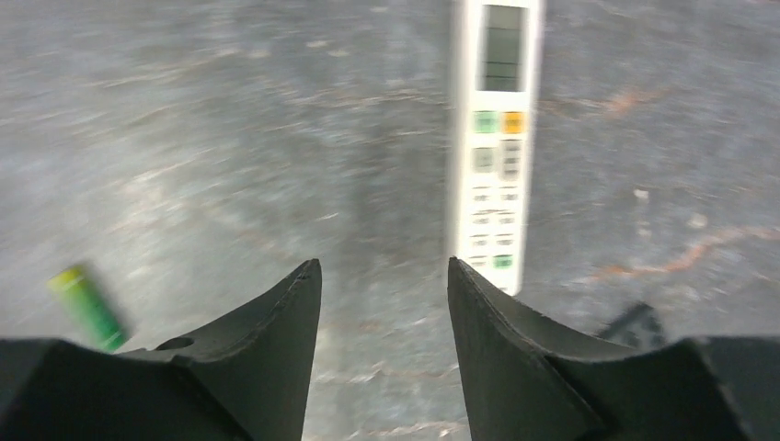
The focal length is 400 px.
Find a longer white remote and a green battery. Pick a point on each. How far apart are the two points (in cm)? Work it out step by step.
Longer white remote: pixel (499, 25), depth: about 18.1 cm
Green battery: pixel (76, 291), depth: about 17.8 cm
Difference across the image: about 22.8 cm
Depth difference = 18.1 - 17.8 = 0.3 cm
Distance = sqrt(difference across the image^2 + depth difference^2) = sqrt(22.8^2 + 0.3^2) = 22.8 cm
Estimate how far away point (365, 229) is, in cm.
20.7
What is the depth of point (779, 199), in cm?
25.7
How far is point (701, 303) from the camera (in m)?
0.263
